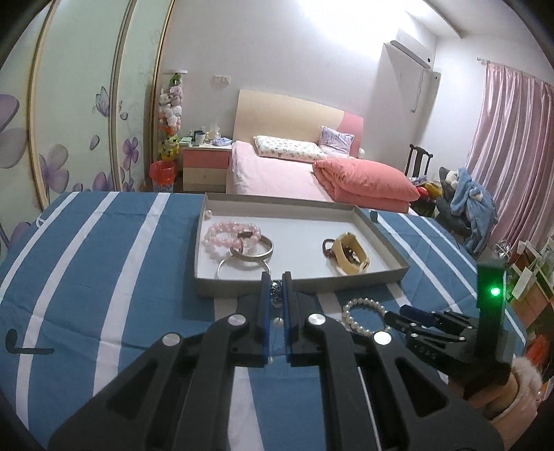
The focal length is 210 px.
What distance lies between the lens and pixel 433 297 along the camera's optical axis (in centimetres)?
29.5

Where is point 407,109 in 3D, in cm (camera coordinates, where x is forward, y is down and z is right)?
(225.6, -165.5, 185.2)

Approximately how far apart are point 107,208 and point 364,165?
144.4cm

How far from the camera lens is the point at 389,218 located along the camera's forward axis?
54.1 cm

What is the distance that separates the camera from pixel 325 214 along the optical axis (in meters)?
0.450

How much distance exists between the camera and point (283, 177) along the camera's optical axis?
1.479 meters

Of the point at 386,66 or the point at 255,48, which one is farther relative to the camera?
the point at 386,66

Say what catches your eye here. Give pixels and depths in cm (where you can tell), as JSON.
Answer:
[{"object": "nightstand", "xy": [204, 162], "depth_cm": 184.6}, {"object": "small beaded earring", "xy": [276, 295]}, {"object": "grey tray", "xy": [381, 239], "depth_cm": 38.2}]

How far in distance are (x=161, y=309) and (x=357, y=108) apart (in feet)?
8.909

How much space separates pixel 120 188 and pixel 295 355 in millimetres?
1720

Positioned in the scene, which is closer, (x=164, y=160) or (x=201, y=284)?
(x=201, y=284)

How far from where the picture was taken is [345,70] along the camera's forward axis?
6.136ft

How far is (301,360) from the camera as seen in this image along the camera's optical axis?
63mm

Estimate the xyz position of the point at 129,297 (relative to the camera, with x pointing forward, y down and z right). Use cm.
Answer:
(20.1, 8.5, -17.7)

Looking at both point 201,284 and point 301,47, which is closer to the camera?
point 201,284

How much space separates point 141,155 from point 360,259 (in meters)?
2.073

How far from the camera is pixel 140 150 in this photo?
159.6 cm

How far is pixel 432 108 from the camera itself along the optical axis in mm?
2144
